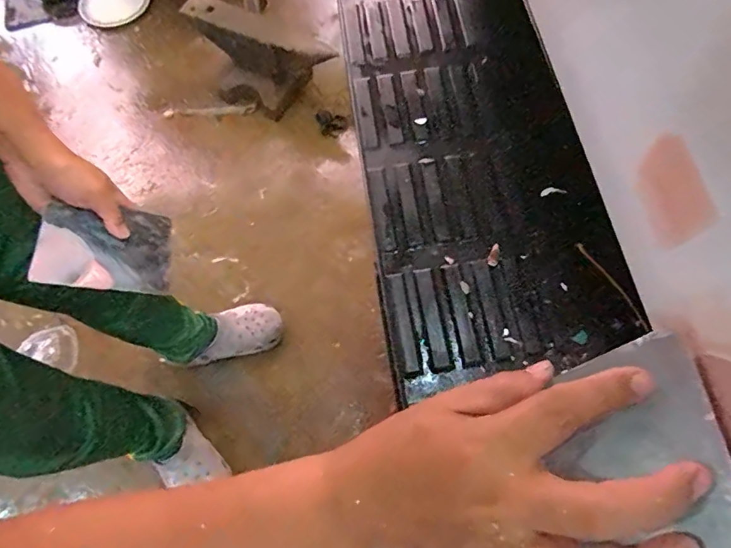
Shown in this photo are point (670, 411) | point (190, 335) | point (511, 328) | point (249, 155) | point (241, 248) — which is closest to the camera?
point (670, 411)

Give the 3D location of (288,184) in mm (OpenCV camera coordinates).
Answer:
(-231, -267, 1411)

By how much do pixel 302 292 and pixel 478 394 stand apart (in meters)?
1.057

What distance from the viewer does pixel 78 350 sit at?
47.99 inches

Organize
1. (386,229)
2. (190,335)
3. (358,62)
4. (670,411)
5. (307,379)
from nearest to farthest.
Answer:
(670,411) → (386,229) → (358,62) → (190,335) → (307,379)

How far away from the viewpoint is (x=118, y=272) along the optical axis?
1.769 ft

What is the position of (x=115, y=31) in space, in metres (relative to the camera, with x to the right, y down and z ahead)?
(-0.893, -0.864, 1.683)

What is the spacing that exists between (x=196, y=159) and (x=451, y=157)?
128.4cm

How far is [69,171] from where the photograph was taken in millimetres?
490

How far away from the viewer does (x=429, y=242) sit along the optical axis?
0.353 metres

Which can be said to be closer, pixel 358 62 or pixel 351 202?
pixel 358 62

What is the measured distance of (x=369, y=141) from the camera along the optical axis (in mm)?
391

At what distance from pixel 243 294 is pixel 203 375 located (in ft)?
0.748

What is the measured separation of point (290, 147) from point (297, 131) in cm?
5.8

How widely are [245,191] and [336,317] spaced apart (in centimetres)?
48.2

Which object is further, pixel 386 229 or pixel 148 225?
pixel 148 225

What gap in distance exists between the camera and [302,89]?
1476mm

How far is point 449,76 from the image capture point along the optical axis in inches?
16.32

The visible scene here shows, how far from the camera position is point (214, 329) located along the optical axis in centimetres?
109.1

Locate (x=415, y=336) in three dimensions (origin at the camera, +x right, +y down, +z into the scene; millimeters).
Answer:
(34, 44, 328)

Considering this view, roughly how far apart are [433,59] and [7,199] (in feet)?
1.600

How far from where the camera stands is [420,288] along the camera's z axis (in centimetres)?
33.9

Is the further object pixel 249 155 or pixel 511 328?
pixel 249 155
